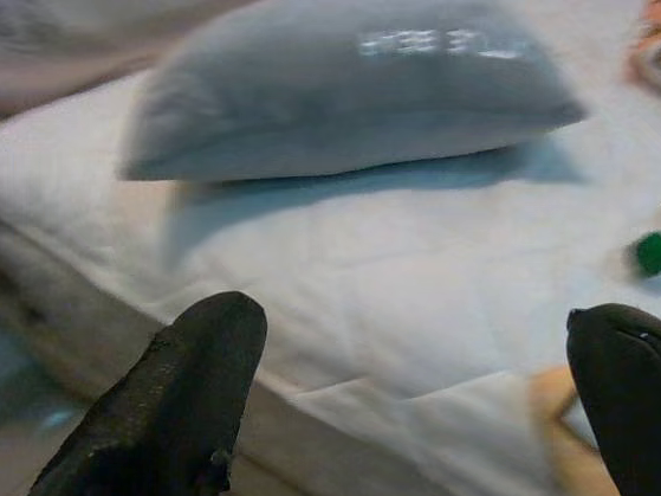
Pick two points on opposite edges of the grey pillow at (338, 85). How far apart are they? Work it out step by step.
Physical size ≈ 34.5 cm
Endpoints: (145, 96), (560, 73)
Size in pixels = √((560 − 145)² + (96 − 73)²) = 416 px
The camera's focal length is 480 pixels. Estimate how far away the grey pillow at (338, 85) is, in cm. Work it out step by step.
Depth = focal length × physical size ÷ size in pixels = 480 × 34.5 ÷ 416 = 39.8 cm
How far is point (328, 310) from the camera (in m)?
0.376
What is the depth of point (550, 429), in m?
0.290
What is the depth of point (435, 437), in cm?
33.4
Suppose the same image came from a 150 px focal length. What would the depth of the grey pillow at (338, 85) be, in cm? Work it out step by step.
Depth = focal length × physical size ÷ size in pixels = 150 × 34.5 ÷ 416 = 12.4 cm
